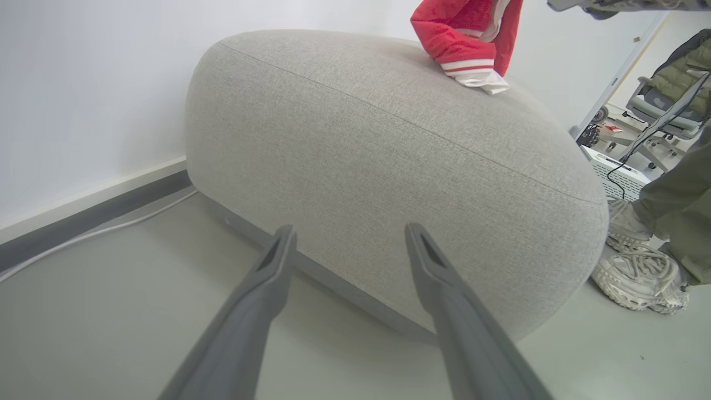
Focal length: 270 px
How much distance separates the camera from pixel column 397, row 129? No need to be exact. ~28 centimeters
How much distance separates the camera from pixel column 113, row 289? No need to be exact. ~38 centimeters
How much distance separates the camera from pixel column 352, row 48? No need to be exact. ~37 centimeters
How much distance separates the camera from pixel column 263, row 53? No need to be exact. ~33 centimeters
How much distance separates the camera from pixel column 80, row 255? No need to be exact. ~40 centimeters
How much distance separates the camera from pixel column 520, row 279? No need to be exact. ~27 centimeters
